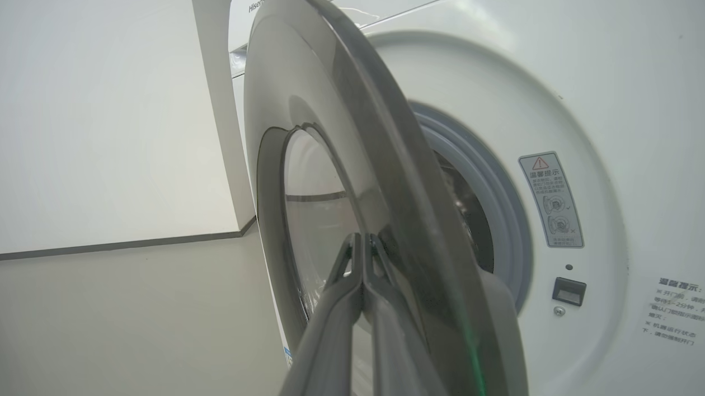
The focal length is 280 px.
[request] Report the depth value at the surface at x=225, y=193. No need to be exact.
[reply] The depth is 173 centimetres.
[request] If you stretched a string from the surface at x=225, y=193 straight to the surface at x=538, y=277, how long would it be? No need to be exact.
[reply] The distance is about 178 centimetres.
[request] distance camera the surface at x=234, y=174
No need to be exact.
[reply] Its depth is about 177 centimetres.
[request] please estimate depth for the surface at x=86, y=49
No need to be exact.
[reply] Somewhere near 146 centimetres.
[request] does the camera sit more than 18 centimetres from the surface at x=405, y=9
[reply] Yes.
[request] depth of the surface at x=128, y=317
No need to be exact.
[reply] Roughly 101 centimetres from the viewpoint.
